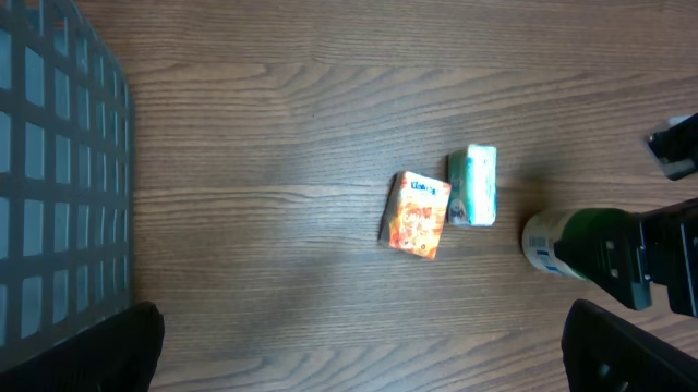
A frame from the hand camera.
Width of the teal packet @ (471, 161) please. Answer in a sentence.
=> The width of the teal packet @ (471, 161) is 3.9 centimetres.
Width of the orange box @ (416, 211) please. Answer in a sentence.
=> The width of the orange box @ (416, 211) is 5.5 centimetres.
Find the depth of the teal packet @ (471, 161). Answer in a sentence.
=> The teal packet @ (471, 161) has a depth from the camera of 32.3 centimetres.
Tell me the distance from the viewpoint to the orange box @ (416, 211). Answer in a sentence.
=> The depth of the orange box @ (416, 211) is 33.5 centimetres.
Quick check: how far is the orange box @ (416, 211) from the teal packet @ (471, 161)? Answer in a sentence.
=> The estimated distance from the teal packet @ (471, 161) to the orange box @ (416, 211) is 6.8 centimetres.
